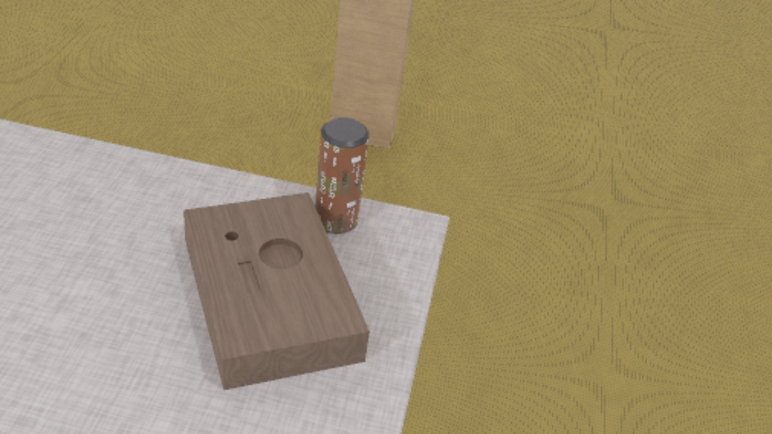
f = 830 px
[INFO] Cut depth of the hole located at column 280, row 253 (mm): 9
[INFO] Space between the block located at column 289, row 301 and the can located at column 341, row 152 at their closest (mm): 9
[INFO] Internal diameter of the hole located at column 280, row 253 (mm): 47
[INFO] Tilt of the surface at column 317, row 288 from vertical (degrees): 90
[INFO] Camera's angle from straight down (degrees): 49
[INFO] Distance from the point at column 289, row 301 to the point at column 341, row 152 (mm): 176
